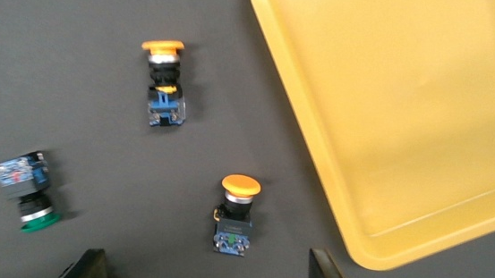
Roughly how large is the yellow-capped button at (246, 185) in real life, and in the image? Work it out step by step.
Physical span ≈ 3.9 cm
Opposite edges: (223, 185), (260, 185)
Span in pixels = 260 − 223 = 37 px
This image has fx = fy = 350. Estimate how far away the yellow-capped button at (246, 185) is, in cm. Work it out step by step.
Distance = focal length × physical span / span in pixels = 350 × 3.9 / 37 = 36.9 cm
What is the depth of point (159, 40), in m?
0.341
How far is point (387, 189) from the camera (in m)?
0.368
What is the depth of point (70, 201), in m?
0.378
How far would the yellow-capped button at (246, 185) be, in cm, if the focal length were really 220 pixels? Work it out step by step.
Distance = focal length × physical span / span in pixels = 220 × 3.9 / 37 = 23.2 cm
